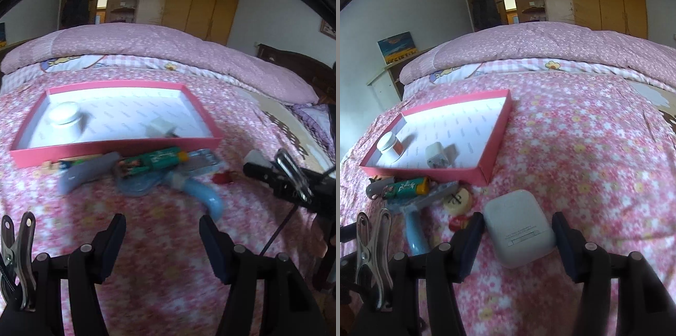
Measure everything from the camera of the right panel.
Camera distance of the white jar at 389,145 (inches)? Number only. 8.6
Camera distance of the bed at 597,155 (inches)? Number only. 6.7
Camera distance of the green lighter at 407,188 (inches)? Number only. 6.3
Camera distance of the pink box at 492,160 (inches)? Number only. 7.3
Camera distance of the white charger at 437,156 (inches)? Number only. 7.3
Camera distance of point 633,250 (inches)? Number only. 3.7
